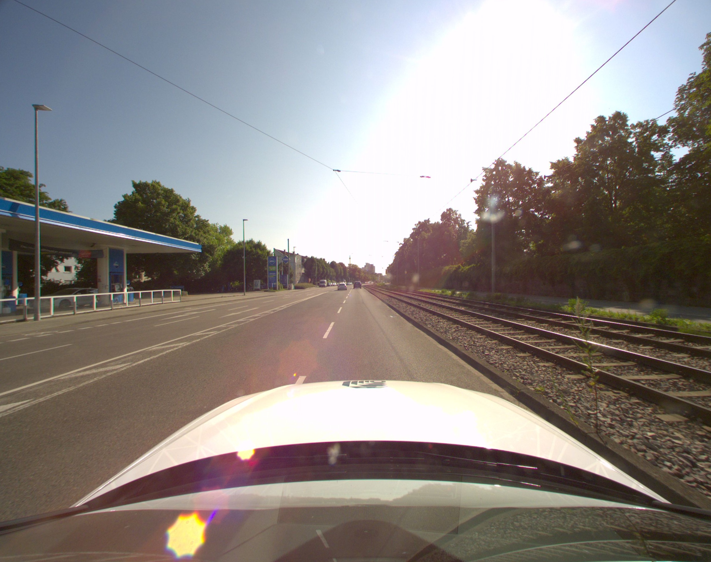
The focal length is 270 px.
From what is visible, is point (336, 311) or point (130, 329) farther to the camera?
point (336, 311)

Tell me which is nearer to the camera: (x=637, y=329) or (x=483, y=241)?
(x=637, y=329)

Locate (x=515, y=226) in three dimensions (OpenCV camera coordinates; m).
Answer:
(15.91, -5.38, 27.31)

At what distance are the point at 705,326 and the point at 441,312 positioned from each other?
731 cm

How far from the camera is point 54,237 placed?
56.2 feet

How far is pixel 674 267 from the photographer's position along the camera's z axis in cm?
1188

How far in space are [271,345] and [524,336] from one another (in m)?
6.78

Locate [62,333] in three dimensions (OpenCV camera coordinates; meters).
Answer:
(-11.13, 1.97, 9.93)

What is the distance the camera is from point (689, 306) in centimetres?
1134

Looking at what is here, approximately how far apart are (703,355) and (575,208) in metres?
23.4

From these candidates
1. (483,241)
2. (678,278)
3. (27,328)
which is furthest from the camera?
(483,241)

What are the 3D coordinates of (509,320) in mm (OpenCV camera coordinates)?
(5644, 1549, 10062)

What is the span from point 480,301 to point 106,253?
91.4ft

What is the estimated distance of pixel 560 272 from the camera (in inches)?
721

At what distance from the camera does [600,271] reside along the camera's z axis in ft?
50.7

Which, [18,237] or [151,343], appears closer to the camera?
[151,343]

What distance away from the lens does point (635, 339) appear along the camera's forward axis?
643cm

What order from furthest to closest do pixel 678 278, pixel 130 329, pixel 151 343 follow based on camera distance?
pixel 678 278
pixel 130 329
pixel 151 343

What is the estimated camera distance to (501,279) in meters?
26.3

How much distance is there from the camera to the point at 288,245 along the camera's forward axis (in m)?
57.3

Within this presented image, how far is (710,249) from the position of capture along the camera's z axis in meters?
10.7

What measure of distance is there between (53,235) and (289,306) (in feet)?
49.8

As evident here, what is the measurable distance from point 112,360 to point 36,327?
10.6m
